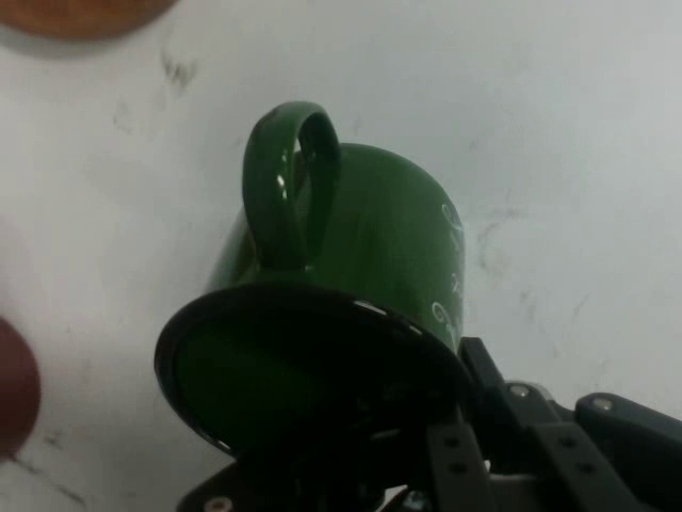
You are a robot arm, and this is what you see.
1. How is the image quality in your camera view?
Dim and slightly blurry
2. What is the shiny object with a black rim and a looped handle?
A green mug
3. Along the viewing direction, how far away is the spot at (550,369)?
About 29.5 centimeters.
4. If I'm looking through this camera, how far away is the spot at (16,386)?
About 31.7 centimeters.
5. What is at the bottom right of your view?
Black gripper fingers
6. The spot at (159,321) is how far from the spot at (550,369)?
About 18.5 centimeters.
